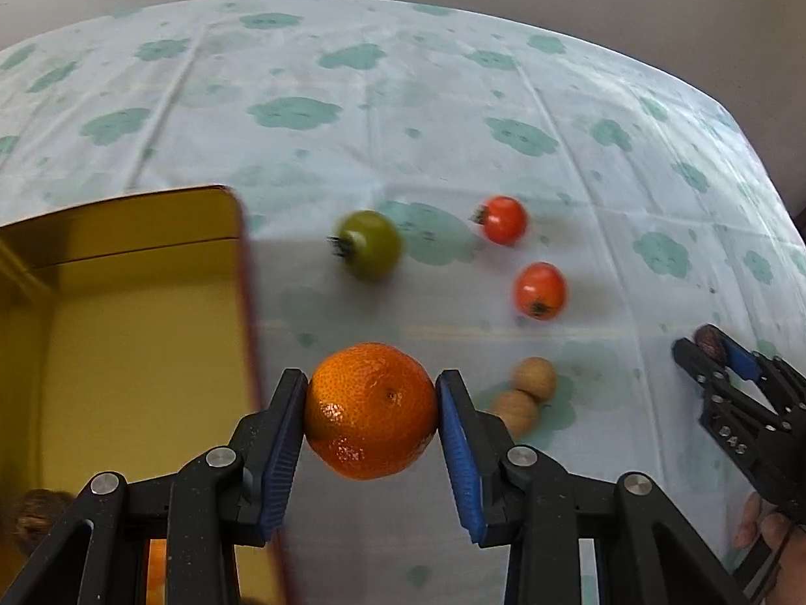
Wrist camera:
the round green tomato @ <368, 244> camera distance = 20.1 centimeters
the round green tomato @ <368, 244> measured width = 3.3 centimeters
